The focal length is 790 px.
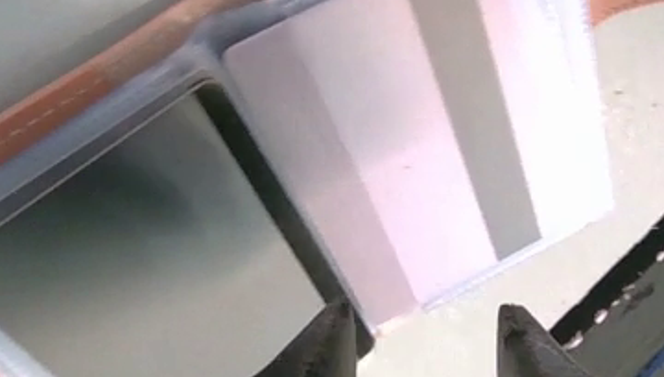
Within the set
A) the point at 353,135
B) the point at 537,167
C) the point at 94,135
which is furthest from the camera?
the point at 537,167

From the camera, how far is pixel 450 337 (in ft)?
0.758

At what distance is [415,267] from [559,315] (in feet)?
0.299

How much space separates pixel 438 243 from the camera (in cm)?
19.1

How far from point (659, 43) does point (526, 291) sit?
8.4 centimetres

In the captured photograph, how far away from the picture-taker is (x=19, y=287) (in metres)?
0.148

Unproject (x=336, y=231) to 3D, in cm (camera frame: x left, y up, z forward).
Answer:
(-0.2, -1.0, 17.7)

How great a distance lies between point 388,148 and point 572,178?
2.27 inches

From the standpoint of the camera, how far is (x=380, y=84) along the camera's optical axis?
0.523ft

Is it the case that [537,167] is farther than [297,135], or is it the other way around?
[537,167]

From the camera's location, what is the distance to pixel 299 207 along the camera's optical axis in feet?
0.552

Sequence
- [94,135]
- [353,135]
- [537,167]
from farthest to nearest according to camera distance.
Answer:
[537,167]
[353,135]
[94,135]

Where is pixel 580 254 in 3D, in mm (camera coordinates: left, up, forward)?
(-81, -21, 250)

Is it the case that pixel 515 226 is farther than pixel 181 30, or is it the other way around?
pixel 515 226

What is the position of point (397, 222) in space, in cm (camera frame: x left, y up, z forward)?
(-1.6, -0.8, 18.3)

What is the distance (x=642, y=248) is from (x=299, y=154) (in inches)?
6.39

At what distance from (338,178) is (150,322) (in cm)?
4.8

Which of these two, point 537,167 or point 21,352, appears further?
point 537,167

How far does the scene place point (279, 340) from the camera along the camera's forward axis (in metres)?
0.184

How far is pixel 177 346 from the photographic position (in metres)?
0.171

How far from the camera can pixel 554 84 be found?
0.579 ft

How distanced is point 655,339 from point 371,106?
204 mm

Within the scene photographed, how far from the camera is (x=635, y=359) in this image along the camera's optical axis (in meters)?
0.303
